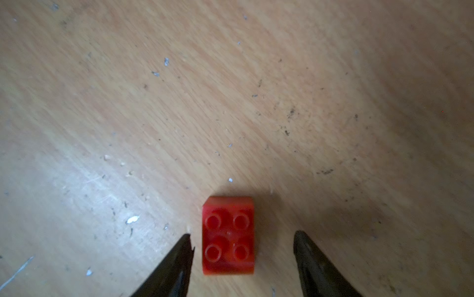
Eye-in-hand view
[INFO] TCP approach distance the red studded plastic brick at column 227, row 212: 1.0 centimetres
